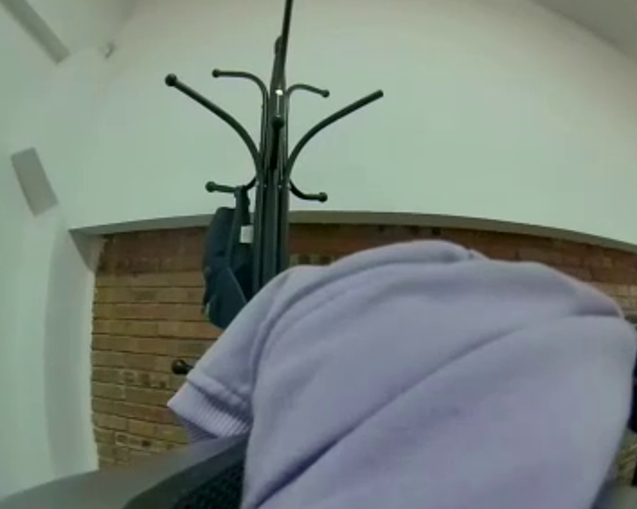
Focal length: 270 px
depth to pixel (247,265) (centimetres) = 41.6
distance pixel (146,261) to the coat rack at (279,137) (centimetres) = 74.4
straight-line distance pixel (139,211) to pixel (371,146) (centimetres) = 71.3
